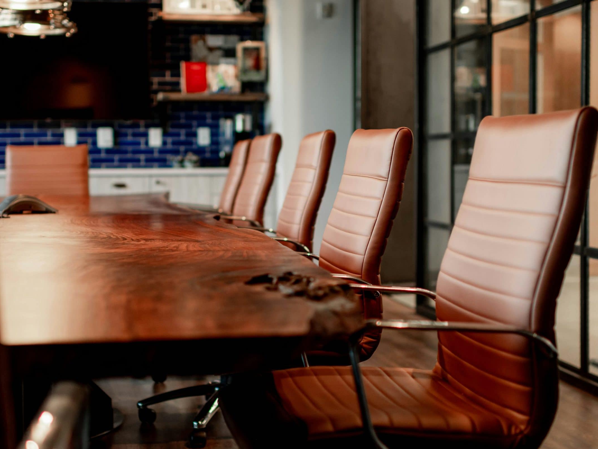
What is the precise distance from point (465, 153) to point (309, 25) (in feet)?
7.33

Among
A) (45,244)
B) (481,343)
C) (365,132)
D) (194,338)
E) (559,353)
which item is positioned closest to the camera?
(194,338)

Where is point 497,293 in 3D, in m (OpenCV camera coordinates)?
(0.37, 0.13, 1.21)

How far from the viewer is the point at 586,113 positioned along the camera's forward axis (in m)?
1.09

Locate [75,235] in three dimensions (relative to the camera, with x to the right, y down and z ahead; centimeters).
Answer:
(-61, 3, 175)

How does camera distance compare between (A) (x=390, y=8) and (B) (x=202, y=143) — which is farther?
(B) (x=202, y=143)

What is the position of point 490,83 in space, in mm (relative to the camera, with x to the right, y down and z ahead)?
(971, -714, 3279)

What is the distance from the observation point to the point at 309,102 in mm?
5273

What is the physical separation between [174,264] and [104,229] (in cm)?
79

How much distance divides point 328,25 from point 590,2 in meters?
3.04

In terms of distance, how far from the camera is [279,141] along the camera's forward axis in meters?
3.16

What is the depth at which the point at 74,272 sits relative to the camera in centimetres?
112

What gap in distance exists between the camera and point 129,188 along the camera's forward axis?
18.1 ft

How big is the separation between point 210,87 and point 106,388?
12.2ft

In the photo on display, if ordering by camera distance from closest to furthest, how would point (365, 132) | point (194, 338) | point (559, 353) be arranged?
point (194, 338) < point (365, 132) < point (559, 353)

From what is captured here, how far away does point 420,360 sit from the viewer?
3.06m

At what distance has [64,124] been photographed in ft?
19.4

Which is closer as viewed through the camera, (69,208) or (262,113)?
(69,208)

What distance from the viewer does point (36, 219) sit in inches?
90.5

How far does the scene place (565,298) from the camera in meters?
2.77

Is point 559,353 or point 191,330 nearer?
point 191,330

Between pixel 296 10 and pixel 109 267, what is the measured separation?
448cm

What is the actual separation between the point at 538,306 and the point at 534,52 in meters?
2.07
